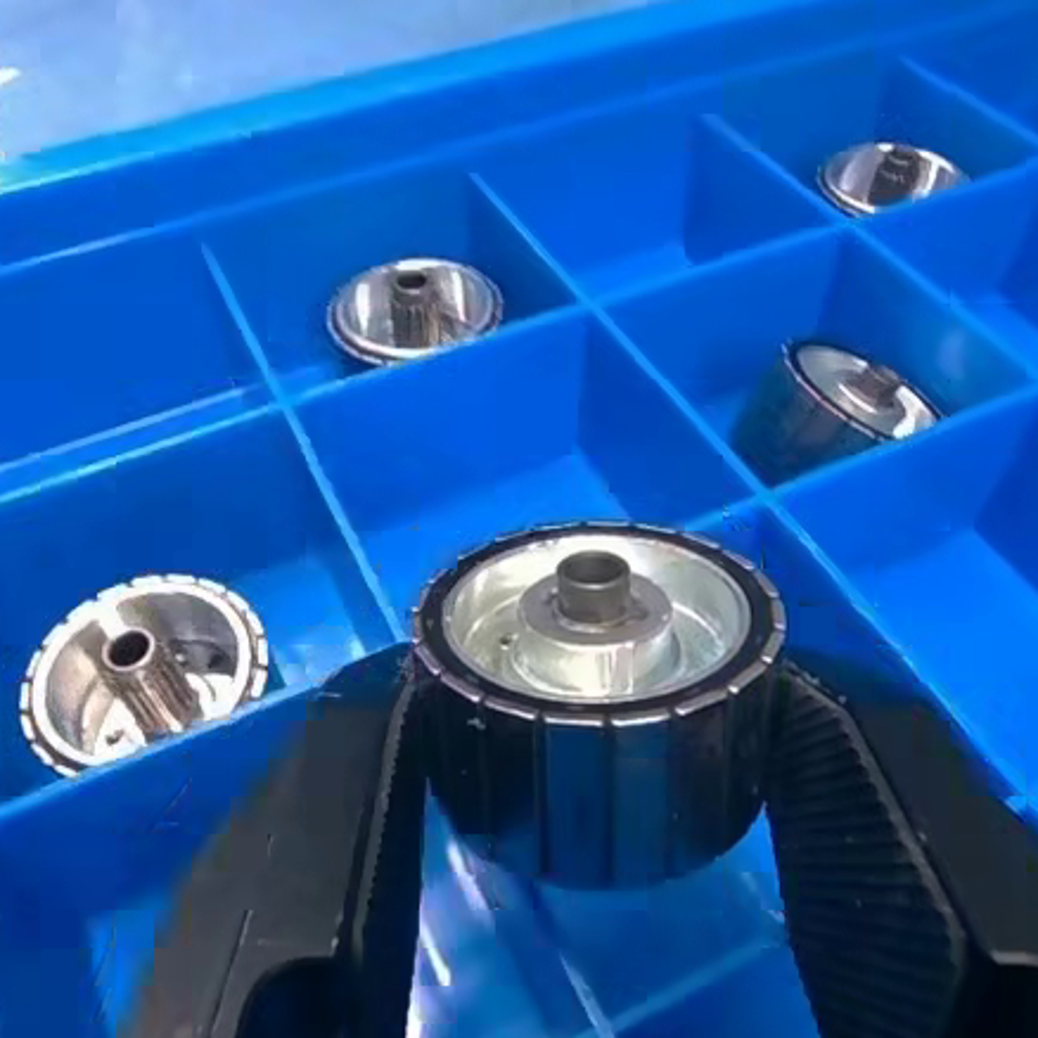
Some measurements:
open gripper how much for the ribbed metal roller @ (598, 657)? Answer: 3.1 centimetres.
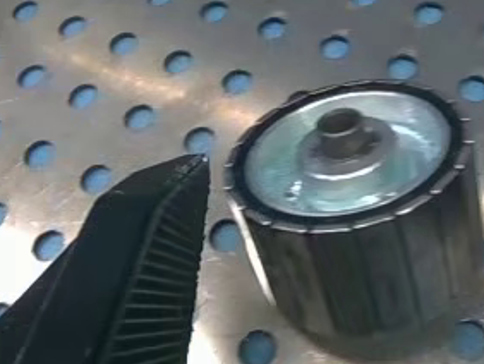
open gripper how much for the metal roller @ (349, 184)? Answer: 3.7 centimetres.
